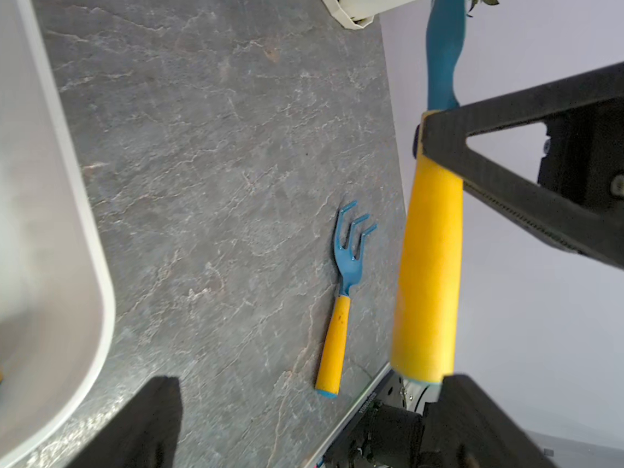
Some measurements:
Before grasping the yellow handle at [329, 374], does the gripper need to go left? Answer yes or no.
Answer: no
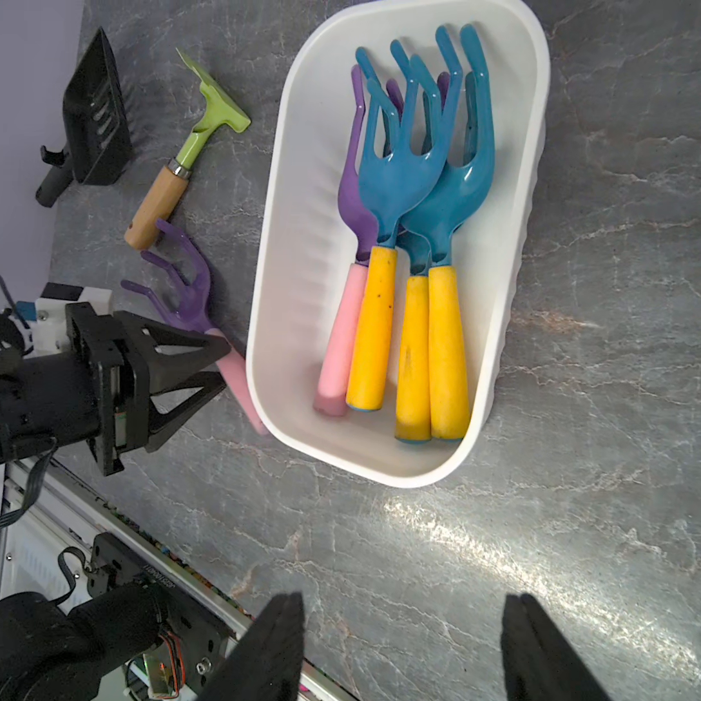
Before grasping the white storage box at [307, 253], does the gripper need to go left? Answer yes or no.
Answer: yes
